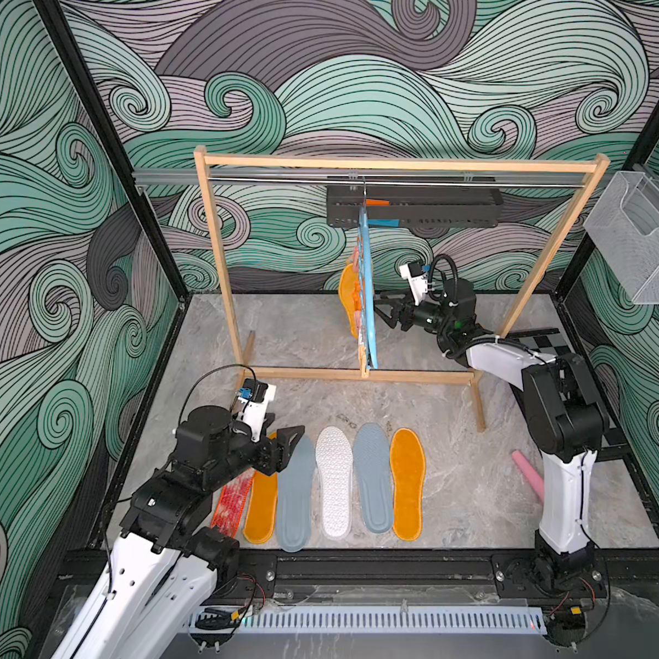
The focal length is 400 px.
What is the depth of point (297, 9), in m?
0.74
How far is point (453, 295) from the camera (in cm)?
76.9
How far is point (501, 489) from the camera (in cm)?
86.1
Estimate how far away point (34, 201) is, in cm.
70.8
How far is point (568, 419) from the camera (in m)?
0.56
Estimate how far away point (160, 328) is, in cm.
115.5
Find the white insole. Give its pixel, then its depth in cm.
(334, 457), 89.7 cm
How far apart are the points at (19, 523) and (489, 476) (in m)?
0.88
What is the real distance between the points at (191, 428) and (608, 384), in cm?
103.4
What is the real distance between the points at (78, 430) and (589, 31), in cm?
126.0
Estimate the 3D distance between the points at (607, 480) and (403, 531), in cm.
46.3
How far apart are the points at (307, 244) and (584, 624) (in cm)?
103.8
